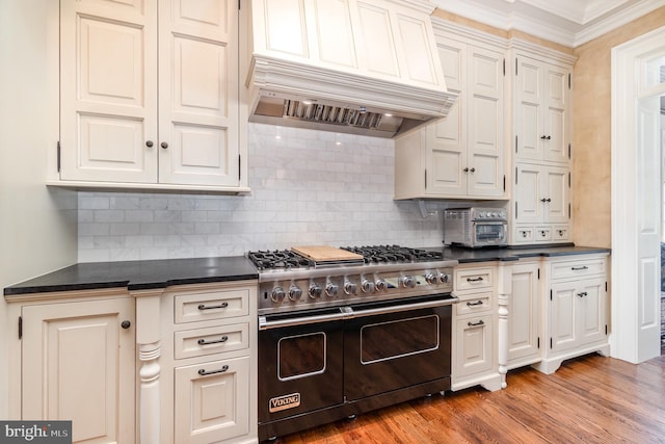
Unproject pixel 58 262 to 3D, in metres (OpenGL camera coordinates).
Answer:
(-1.43, -0.21, -1.67)

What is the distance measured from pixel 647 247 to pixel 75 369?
4.09 meters

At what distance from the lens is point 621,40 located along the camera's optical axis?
2.77 m

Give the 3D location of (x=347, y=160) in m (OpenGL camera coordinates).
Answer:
(0.12, 0.50, -2.59)

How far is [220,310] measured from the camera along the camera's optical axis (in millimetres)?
1573

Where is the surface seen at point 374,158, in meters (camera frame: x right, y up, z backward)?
(0.35, 0.53, -2.69)

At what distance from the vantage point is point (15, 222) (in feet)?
4.33

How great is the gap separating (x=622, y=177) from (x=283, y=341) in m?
3.12

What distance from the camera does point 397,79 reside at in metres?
1.96

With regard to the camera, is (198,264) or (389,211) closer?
(198,264)

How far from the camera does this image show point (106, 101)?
1662mm

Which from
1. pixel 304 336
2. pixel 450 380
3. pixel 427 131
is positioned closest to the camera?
pixel 304 336

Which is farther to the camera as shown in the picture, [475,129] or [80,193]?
[475,129]

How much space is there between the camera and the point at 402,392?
78.0 inches

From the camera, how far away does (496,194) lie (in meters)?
2.76

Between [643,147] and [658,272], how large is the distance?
1.11 meters

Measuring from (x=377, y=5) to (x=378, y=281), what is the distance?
5.82 ft

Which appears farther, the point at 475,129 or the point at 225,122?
the point at 475,129

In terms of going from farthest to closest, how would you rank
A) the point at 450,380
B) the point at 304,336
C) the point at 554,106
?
the point at 554,106 > the point at 450,380 > the point at 304,336

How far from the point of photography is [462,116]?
8.54 feet

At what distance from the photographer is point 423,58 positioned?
2123 millimetres

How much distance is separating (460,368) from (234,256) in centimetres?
173

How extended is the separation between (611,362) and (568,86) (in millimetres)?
2534
